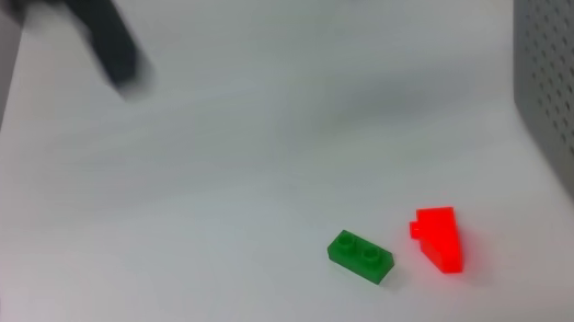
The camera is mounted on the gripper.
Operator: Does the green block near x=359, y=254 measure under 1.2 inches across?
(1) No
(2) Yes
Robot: 2
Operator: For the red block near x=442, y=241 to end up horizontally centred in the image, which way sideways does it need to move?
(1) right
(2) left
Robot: 2
